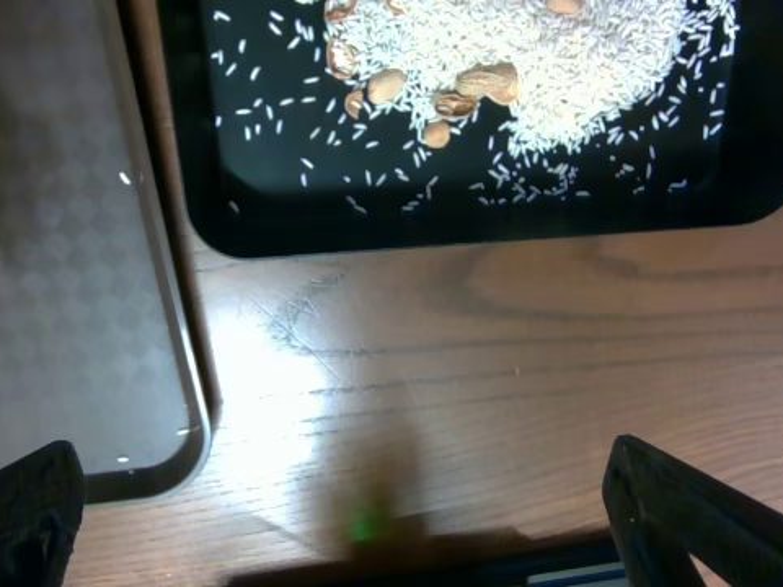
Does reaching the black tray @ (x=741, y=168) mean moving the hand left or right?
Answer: right
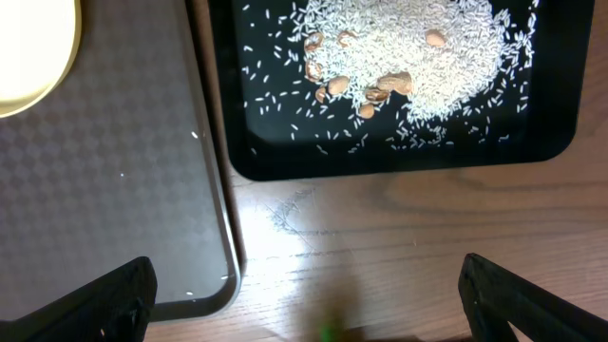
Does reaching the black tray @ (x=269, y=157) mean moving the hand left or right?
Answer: left
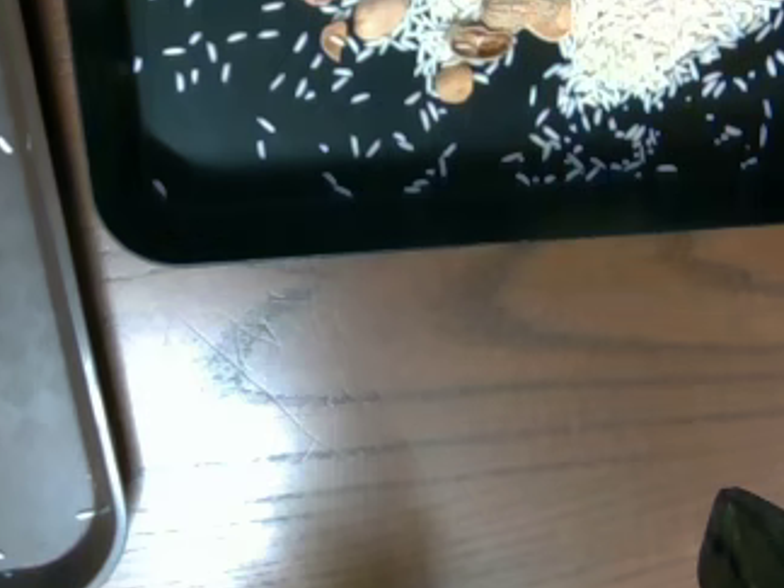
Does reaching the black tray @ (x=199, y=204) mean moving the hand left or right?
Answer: left
